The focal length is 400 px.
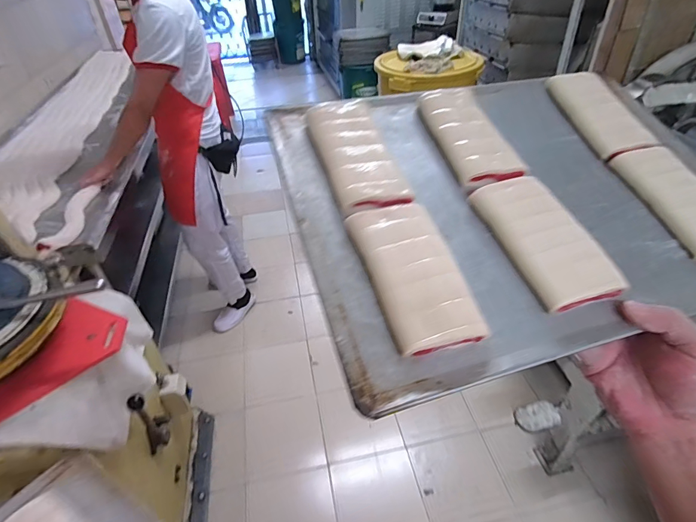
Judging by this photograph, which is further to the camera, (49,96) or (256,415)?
(49,96)

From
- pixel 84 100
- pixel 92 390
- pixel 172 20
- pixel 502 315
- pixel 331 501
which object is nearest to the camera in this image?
pixel 502 315

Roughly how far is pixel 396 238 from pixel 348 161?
97 mm

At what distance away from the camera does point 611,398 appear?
32.8cm

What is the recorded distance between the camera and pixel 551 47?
1.52 meters

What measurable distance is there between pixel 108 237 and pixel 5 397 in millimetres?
603

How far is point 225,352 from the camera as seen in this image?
186.9cm

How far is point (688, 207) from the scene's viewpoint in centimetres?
38.4

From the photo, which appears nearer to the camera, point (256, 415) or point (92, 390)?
point (92, 390)

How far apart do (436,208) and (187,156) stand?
1.35 meters

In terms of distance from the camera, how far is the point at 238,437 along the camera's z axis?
1552mm

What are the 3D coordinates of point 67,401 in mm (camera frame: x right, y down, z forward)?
(-590, 295, 832)

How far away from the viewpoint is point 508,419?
5.027ft

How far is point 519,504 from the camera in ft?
4.44

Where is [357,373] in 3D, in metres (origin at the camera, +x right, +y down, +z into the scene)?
(0.006, 0.078, 0.274)

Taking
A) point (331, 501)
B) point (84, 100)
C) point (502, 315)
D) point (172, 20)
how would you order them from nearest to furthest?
point (502, 315)
point (172, 20)
point (331, 501)
point (84, 100)

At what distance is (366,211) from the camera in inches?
13.45

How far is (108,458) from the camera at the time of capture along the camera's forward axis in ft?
2.96

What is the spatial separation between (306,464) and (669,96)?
5.830ft

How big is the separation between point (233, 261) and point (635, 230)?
1.77m

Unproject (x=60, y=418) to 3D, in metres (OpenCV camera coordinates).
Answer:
(-0.590, 0.323, 0.809)

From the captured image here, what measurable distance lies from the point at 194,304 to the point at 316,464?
1.19 metres

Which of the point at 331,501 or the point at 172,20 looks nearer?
the point at 172,20
